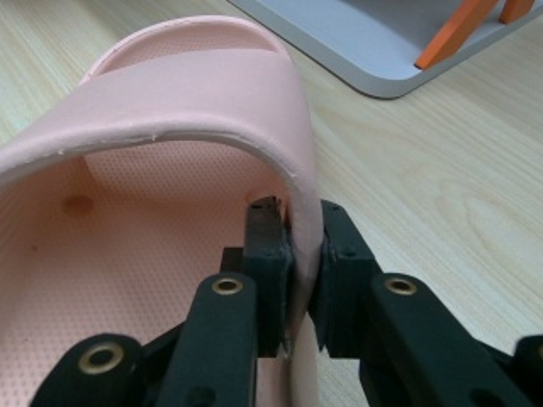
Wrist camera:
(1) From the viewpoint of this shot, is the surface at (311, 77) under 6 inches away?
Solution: Nope.
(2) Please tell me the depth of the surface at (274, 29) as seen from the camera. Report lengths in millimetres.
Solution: About 243 millimetres.
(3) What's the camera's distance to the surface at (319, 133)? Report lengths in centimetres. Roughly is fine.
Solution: About 19 centimetres.
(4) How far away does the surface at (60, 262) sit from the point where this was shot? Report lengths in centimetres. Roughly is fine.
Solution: About 11 centimetres.
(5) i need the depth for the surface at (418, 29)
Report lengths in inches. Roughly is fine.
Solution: About 10 inches.
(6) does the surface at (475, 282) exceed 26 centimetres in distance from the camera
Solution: Nope.
